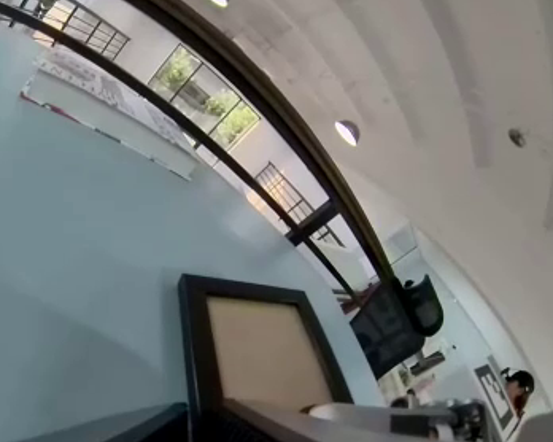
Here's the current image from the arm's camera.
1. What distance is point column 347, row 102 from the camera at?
5.612 m.
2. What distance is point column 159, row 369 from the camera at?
0.092 m.
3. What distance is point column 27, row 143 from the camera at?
0.119 m.
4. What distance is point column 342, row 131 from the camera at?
4.602 m.
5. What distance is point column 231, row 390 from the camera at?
0.108 m.
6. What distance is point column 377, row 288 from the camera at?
1.089 m.
